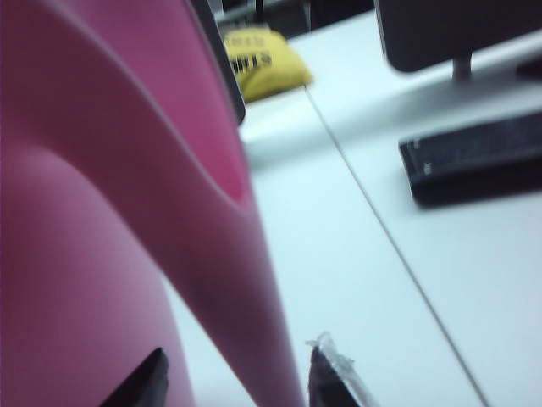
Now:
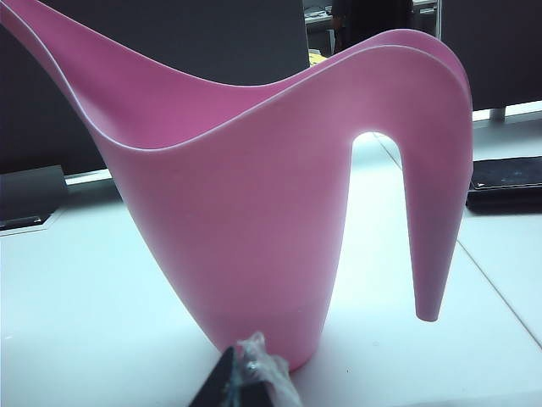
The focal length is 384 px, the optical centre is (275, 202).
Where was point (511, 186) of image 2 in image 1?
[466, 164]
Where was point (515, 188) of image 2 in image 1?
[471, 167]
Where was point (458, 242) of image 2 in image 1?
[397, 254]
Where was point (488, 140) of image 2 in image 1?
[448, 102]
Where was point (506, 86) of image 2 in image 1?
[465, 33]
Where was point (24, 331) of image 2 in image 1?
out of view
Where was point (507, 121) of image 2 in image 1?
[473, 73]
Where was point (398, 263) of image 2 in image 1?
[316, 295]
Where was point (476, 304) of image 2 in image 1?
[411, 359]
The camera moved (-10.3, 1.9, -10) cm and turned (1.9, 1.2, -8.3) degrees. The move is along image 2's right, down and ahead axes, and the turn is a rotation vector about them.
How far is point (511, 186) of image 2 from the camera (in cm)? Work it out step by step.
Match in image 1: (466, 164)
Lens distortion: small
Without the rotation = (466, 164) rotated by (-1.9, -1.2, 8.3) degrees = (458, 204)
Disparity in x = 458 - 511 = -53 px
Pixels from centre = 458 - 275 = 183 px
Depth = (focal length * move right - pixels from centre * move ahead) / disparity = (384 * (-10.3) - 183 * (-10)) / (-53) = (-3955.2 - (-1830)) / (-53) = -2125.2 / (-53) = 40.1 cm
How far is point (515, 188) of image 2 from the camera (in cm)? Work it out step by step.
Match in image 1: (471, 167)
Lens distortion: small
Without the rotation = (471, 167) rotated by (-1.9, -1.2, 8.3) degrees = (463, 208)
Disparity in x = 463 - 515 = -52 px
Pixels from centre = 463 - 275 = 188 px
Depth = (focal length * move right - pixels from centre * move ahead) / disparity = (384 * (-10.3) - 188 * (-10)) / (-52) = (-3955.2 - (-1880)) / (-52) = -2075.2 / (-52) = 39.9 cm
